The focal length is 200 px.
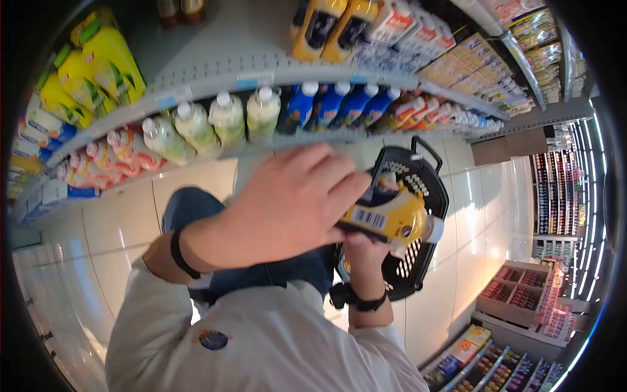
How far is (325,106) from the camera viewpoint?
21.19 inches

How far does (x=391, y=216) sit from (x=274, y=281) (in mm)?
385

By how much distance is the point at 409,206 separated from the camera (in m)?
0.188

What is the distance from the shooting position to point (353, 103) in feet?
1.841

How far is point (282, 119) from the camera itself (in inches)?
23.24

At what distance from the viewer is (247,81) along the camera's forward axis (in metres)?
0.343

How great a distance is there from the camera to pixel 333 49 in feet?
1.118

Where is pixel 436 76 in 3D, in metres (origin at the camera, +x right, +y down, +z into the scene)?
(0.384, -0.396, 0.447)

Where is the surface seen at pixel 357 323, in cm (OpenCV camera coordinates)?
(9.0, 24.5, 35.2)

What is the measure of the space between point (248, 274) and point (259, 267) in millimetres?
34

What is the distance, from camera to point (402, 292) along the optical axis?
62.3 cm

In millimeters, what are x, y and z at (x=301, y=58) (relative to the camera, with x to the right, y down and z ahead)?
(-27, -310, 348)

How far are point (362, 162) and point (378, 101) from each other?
0.482 metres

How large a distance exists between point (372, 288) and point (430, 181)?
0.551 m

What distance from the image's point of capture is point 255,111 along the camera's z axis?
430 millimetres

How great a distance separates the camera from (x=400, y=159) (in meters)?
0.621

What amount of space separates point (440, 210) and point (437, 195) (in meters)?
0.061
